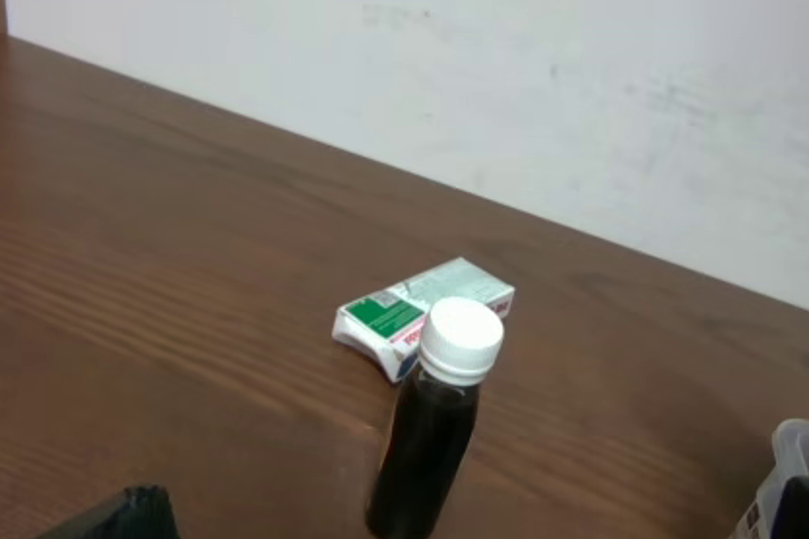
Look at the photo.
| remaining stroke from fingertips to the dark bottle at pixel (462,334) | 13 centimetres |
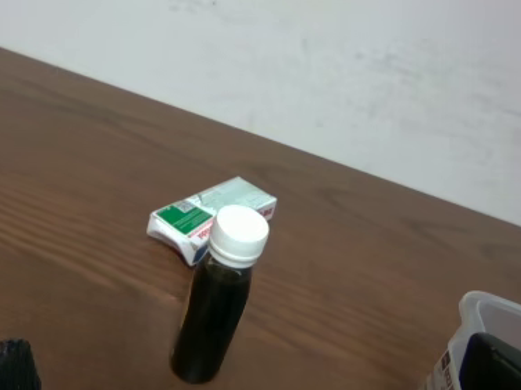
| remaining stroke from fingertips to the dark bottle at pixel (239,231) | 13 centimetres |
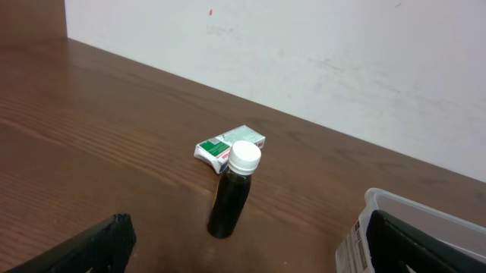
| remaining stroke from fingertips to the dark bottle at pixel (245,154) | 13 centimetres |
